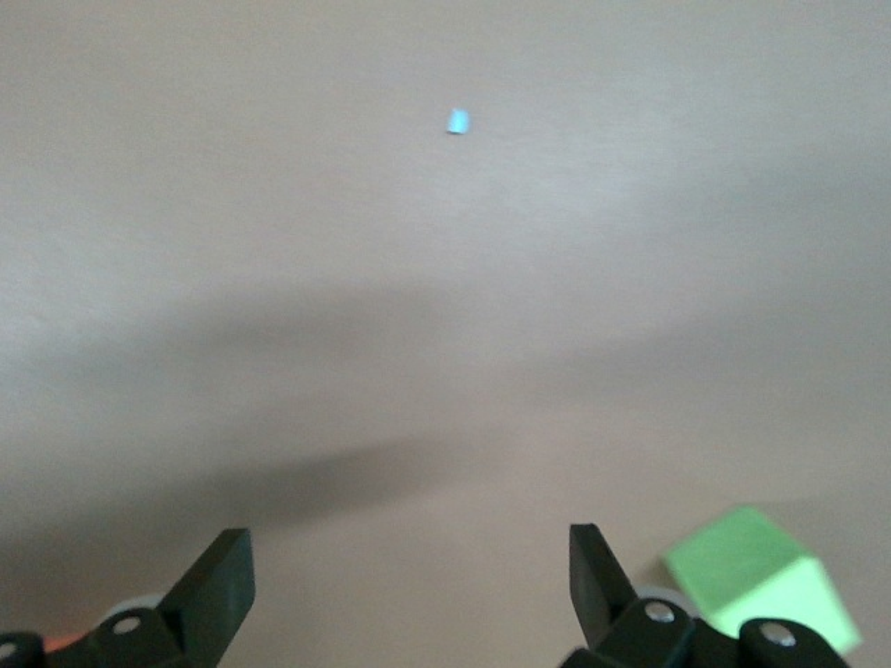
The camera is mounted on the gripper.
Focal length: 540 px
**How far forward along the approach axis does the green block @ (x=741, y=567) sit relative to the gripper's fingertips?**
Roughly 12.2 cm.

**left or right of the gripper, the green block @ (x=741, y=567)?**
From what I can see, right.

